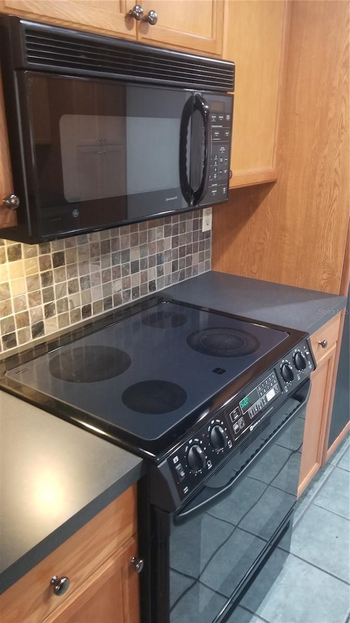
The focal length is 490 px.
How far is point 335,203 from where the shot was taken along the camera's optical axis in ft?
5.93

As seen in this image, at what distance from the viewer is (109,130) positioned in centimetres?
109

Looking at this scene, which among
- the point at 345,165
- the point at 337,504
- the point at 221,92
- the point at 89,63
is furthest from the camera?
the point at 337,504

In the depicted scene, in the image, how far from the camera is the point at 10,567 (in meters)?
0.72

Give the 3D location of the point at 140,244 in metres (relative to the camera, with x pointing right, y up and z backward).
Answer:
(-0.12, 0.23, -1.74)

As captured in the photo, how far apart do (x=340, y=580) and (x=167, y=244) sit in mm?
1364

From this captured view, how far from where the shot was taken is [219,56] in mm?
1418

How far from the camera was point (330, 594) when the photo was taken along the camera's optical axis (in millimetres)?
1705

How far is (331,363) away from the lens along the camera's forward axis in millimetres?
1957

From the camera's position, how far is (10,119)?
0.93 m

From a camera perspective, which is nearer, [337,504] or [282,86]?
[282,86]

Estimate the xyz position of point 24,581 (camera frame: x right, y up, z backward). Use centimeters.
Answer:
(-24, -43, -79)

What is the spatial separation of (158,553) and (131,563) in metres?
0.06

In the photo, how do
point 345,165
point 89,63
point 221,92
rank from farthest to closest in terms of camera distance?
point 345,165
point 221,92
point 89,63

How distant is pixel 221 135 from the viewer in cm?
142

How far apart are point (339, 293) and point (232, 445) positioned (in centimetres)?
99

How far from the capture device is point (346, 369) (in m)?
2.15

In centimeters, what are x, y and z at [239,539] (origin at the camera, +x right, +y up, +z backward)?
(18, -62, -135)

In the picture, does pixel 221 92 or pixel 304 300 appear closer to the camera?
pixel 221 92

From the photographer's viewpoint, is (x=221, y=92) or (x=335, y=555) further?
(x=335, y=555)

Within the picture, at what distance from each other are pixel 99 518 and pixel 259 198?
143cm

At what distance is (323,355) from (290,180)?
0.67 metres

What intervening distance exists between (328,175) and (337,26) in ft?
1.57
